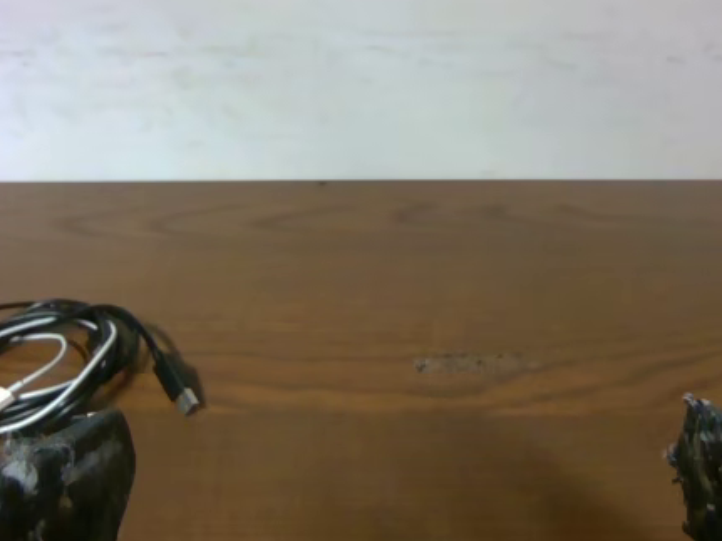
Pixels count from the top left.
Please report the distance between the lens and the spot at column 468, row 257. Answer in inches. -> 18.4
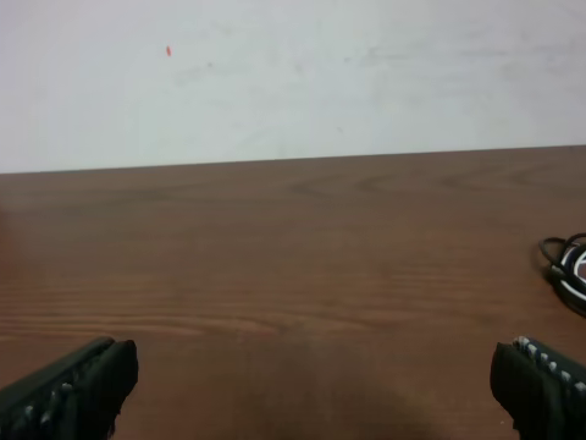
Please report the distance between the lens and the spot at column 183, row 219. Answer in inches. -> 19.2
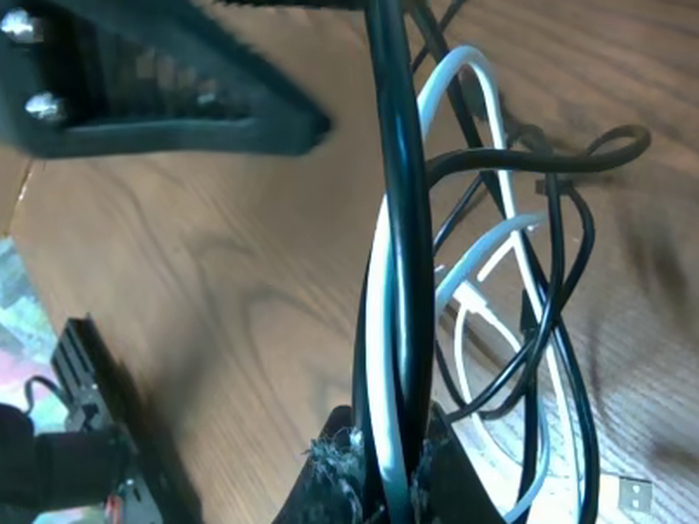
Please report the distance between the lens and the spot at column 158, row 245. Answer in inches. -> 22.7
